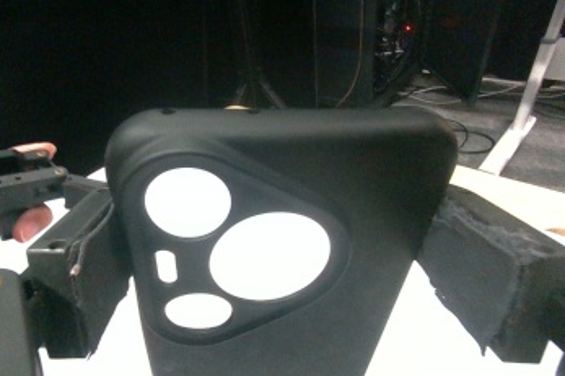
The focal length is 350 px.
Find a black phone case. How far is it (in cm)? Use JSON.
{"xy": [279, 246], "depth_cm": 7.8}
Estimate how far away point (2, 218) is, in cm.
20.1
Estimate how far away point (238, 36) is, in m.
1.467
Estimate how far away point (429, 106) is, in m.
1.751
